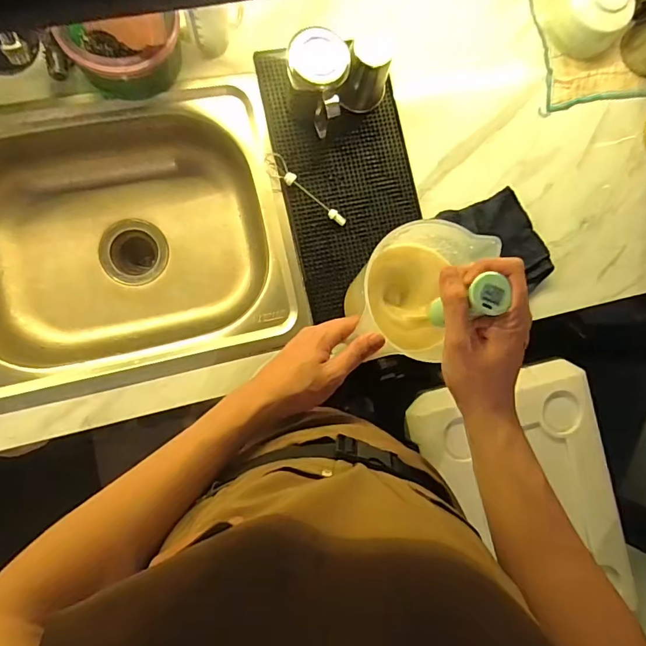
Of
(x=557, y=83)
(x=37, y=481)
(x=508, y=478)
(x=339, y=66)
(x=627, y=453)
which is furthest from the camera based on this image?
(x=627, y=453)

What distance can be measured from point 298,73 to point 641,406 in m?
0.946

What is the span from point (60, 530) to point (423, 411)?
1.627ft

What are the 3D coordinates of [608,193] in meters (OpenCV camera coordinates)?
(0.464, -0.210, 0.736)

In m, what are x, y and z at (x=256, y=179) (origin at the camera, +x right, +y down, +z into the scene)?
(-0.096, -0.207, 0.652)

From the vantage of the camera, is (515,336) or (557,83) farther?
(557,83)

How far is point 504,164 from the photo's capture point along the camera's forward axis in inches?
27.30

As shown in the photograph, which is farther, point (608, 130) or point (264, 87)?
point (608, 130)

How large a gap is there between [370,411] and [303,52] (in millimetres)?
1044

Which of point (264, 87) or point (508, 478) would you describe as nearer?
point (508, 478)

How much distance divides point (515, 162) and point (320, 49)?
1.121ft

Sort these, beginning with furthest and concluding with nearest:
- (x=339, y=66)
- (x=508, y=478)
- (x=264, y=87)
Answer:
(x=264, y=87), (x=339, y=66), (x=508, y=478)

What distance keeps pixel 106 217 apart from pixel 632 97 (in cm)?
87.4

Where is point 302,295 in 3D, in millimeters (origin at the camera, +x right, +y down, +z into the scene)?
(-29, -40, 661)

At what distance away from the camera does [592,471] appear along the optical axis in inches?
29.19

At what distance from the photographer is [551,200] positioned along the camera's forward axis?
71.5cm

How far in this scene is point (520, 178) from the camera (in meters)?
0.704

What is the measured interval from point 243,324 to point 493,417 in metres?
0.386

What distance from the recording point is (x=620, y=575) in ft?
2.385

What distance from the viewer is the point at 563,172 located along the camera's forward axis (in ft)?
2.365

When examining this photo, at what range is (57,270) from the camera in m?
0.718

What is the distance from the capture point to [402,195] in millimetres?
684

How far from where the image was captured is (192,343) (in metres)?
0.635
